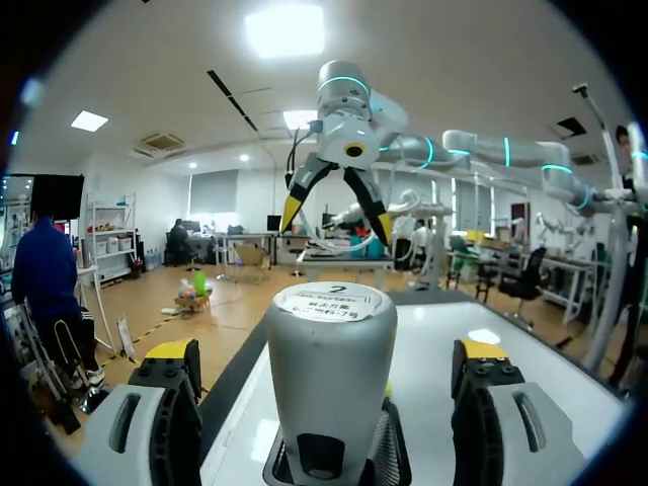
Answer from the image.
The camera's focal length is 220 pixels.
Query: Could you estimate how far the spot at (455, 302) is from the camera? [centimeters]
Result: Maybe 59.9 centimeters.
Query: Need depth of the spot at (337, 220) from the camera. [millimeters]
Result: Roughly 1760 millimeters.
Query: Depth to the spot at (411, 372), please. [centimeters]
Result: It's 29.0 centimeters away.
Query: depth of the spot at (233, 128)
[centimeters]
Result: That's 285.8 centimeters.
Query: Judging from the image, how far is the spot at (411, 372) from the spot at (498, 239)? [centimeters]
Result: Straight line: 438.6 centimeters.
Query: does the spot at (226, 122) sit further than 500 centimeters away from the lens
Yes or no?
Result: No
